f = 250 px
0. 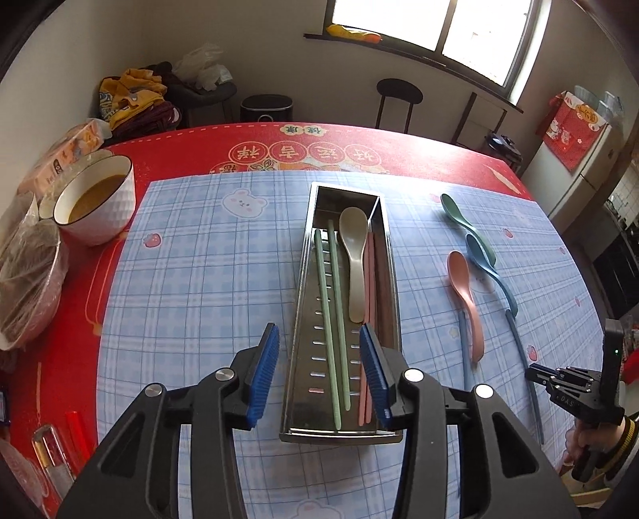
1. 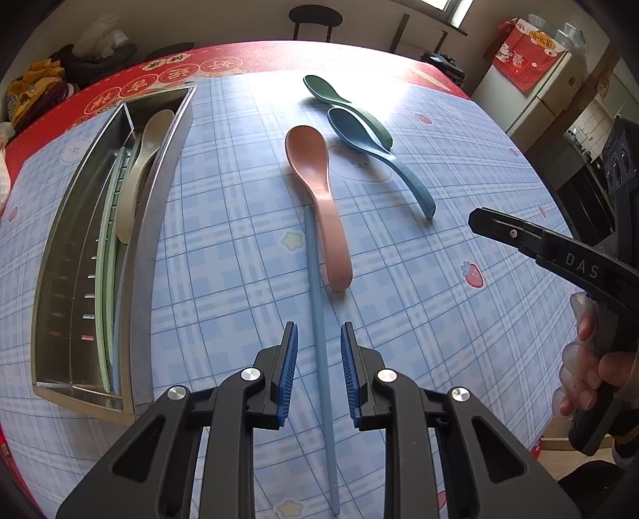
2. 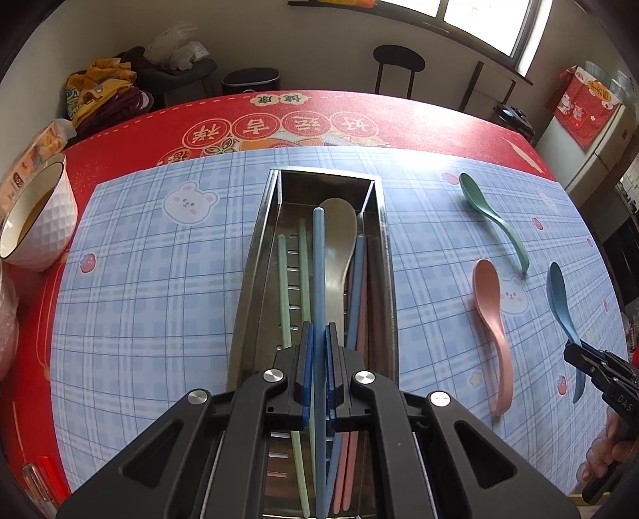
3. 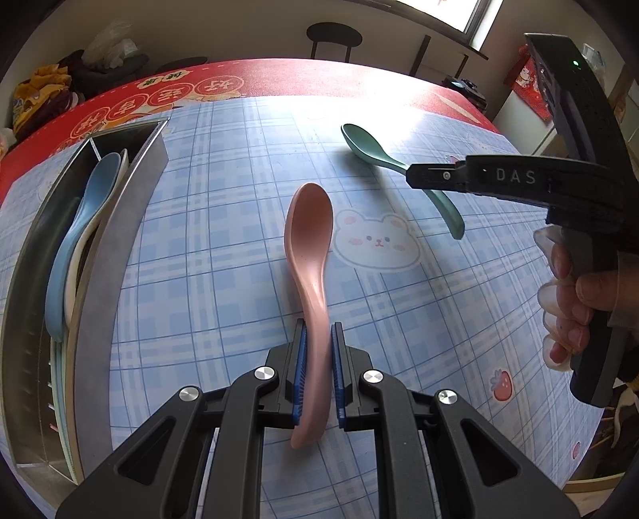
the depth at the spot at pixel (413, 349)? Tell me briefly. Depth: 13.6 centimeters.
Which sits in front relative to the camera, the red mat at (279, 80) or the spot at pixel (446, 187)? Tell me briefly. Should be the spot at pixel (446, 187).
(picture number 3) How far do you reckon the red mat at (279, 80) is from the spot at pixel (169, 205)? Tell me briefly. About 26.6 centimeters apart.
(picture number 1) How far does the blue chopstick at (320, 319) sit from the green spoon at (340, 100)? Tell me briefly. ~25.5 centimeters
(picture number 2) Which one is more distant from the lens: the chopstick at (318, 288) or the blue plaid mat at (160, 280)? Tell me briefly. I'd go with the blue plaid mat.
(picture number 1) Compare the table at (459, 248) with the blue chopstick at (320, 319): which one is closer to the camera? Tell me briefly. That would be the blue chopstick.
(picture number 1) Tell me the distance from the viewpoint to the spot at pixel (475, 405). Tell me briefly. Roughly 5.4 centimeters.
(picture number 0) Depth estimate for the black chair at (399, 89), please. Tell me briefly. About 95.3 centimeters from the camera.
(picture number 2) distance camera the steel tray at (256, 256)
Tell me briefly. Approximately 15.6 centimeters.
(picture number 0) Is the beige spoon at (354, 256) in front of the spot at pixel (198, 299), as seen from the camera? No
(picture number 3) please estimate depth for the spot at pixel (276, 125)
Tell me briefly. Roughly 21.7 centimeters from the viewpoint.
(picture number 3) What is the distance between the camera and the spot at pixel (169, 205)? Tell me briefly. Its depth is about 15.2 centimeters.
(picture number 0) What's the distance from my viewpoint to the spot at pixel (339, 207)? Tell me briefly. Roughly 32.6 centimeters.
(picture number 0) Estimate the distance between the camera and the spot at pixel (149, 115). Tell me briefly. About 48.3 centimeters.
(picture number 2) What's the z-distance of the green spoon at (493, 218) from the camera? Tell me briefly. Approximately 23.7 centimeters.
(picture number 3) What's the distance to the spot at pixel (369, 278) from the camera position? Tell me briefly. Looks like 15.3 centimeters.
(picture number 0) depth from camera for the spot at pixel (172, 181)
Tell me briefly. Somewhere near 33.9 centimeters.
